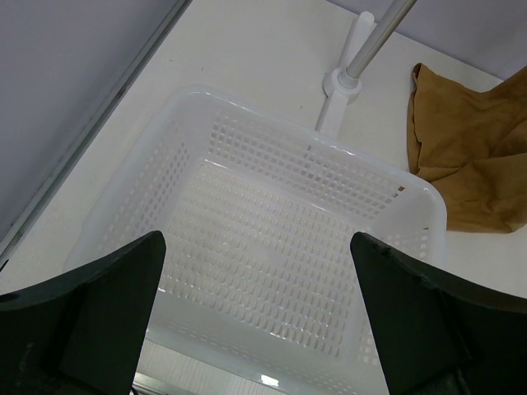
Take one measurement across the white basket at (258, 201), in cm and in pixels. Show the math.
Real size ≈ 26.2 cm
Opposite edges: (211, 363), (312, 130)
Apparent size = √((312 - 211)² + (363 - 130)²) = 254 px
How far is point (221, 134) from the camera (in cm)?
40.2
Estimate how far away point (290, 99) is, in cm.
52.0
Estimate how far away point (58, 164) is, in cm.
43.6
